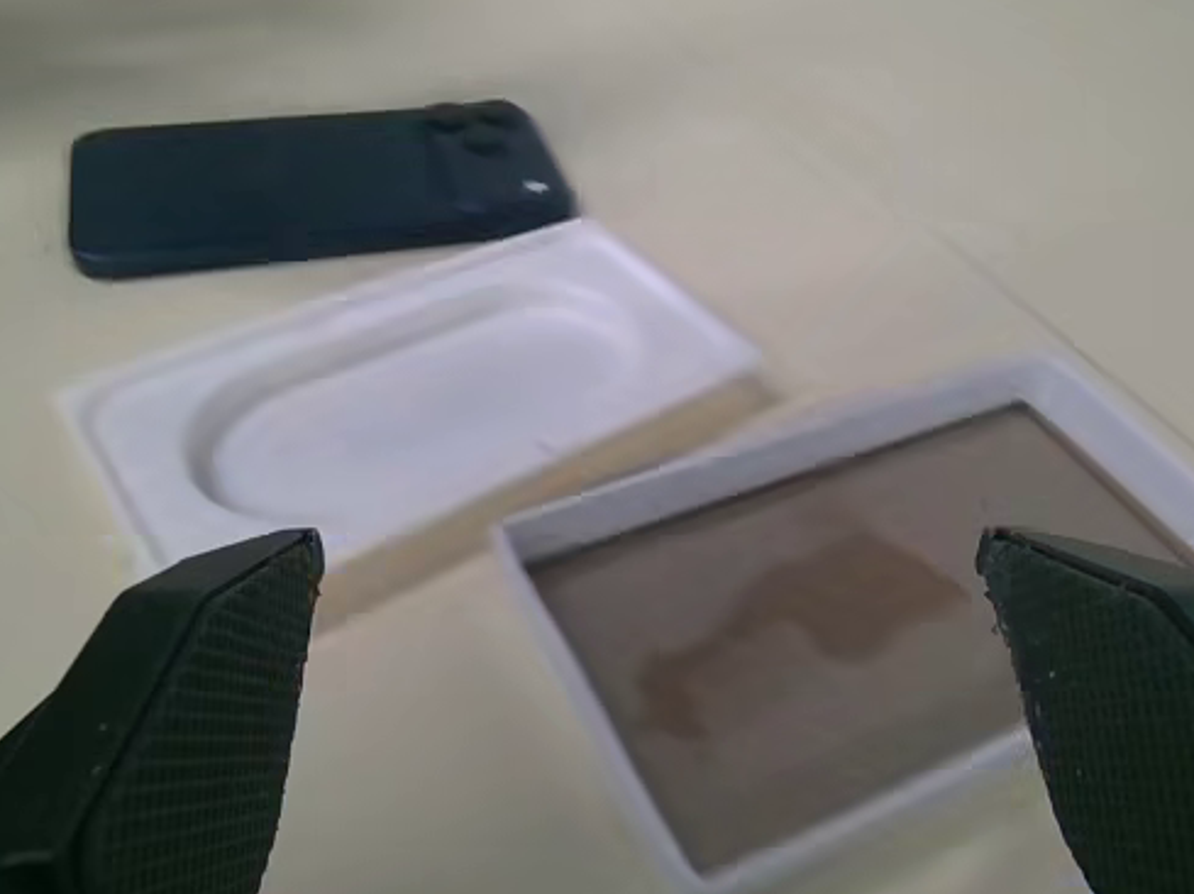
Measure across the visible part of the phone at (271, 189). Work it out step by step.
True size ≈ 16.3 cm
Edges: (68, 208), (555, 163)
Size in pixels = √((555 − 68)² + (208 − 163)²) = 489 px
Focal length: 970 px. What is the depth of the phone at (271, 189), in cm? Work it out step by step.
Depth = focal length × true size / size in pixels = 970 × 16.3 / 489 = 32.3 cm
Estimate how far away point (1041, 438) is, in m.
0.28
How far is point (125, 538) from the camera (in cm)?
22.7
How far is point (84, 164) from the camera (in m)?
0.32
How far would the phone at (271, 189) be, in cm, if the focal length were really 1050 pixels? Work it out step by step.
Depth = focal length × true size / size in pixels = 1050 × 16.3 / 489 = 35.0 cm
